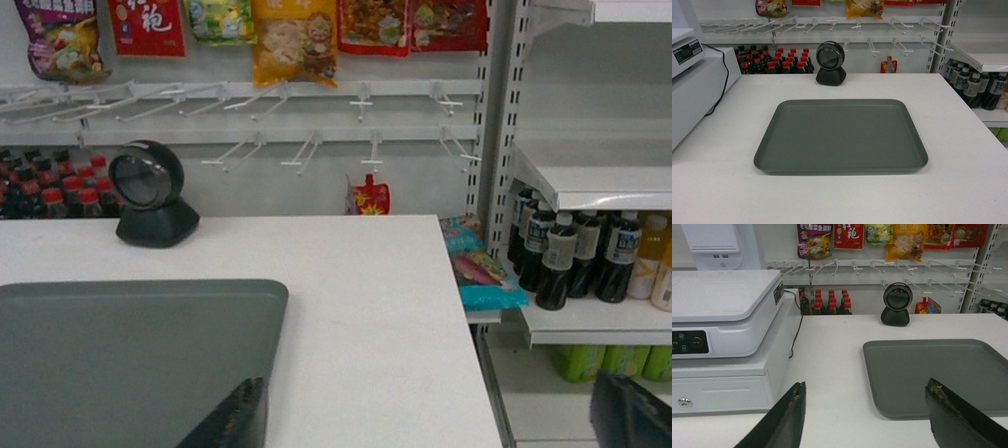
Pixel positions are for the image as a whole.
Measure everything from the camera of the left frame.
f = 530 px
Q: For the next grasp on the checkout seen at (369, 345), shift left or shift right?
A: Left.
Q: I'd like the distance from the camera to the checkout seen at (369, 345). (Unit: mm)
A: 525 mm.
